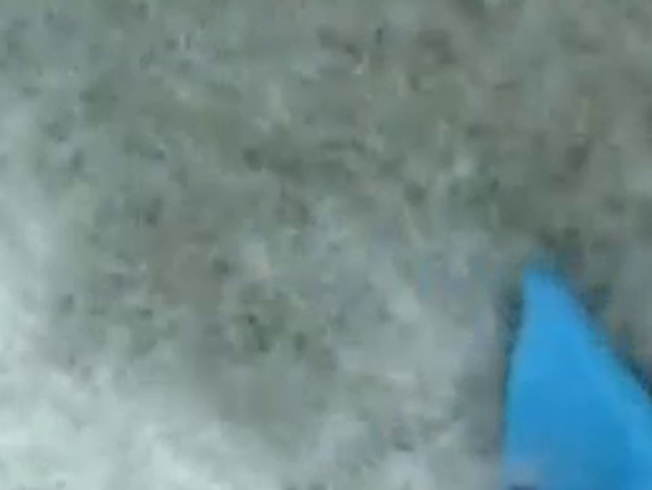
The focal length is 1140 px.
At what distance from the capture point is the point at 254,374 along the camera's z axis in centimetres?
12.3

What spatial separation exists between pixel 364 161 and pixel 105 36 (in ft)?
0.087

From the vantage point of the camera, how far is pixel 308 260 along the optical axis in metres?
0.118

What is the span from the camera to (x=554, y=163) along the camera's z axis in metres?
0.114

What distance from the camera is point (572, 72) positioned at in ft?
0.366

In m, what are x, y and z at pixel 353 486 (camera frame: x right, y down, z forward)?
(0.003, 0.027, 0.126)

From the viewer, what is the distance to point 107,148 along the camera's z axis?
0.117 meters

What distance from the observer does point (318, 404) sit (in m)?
0.123

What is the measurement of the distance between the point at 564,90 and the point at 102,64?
4.4 cm

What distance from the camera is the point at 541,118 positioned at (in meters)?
0.113

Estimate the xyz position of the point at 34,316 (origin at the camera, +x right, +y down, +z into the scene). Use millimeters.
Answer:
(-30, 8, 122)

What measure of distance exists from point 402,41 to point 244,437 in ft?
0.148

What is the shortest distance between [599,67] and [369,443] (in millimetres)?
46

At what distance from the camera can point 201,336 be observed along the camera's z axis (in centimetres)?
12.2

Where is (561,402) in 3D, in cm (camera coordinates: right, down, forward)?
(2.4, 1.6, 11.6)

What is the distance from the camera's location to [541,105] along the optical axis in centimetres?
11.2
